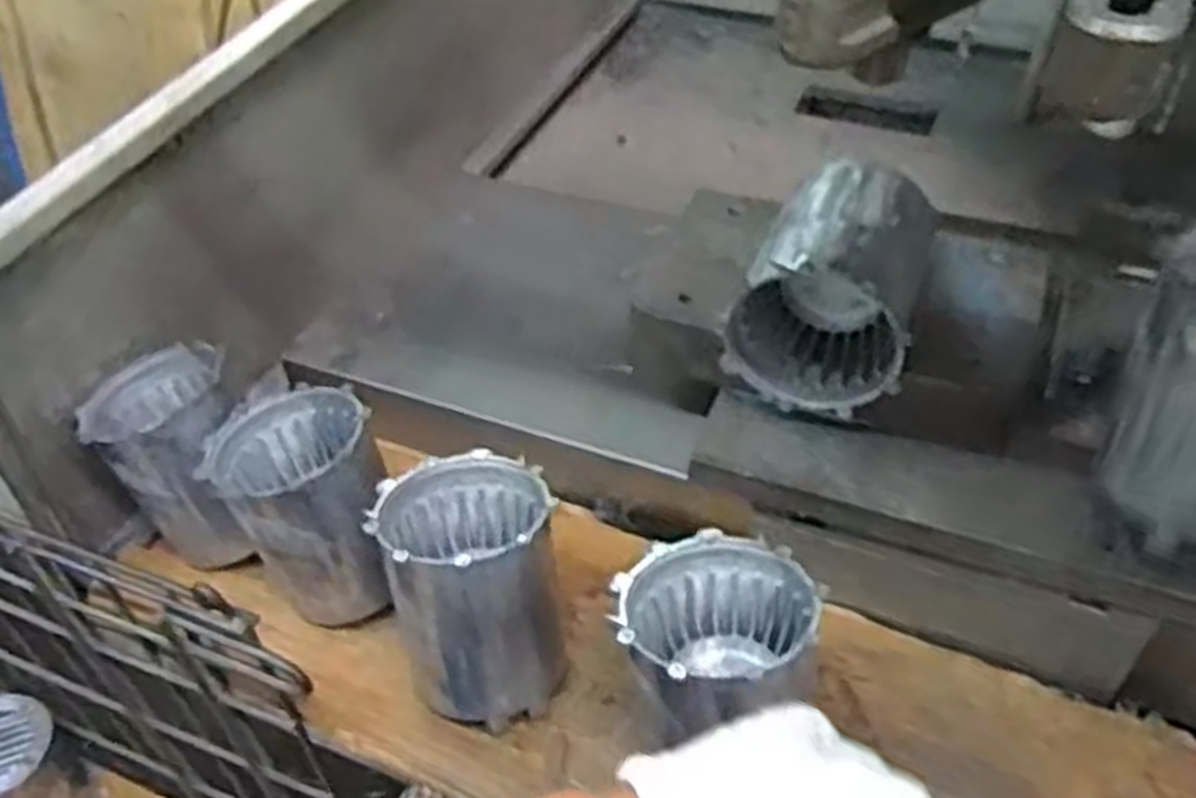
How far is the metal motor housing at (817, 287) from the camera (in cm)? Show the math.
Edges: (860, 160), (796, 412)
Real size: about 14.4 cm
Size in the image = sqrt((860 - 796)^2 + (412 - 160)^2) = 260 px
Focal length: about 1050 px
Depth = focal length * real size / size in the image = 1050 * 14.4 / 260 = 58.2 cm
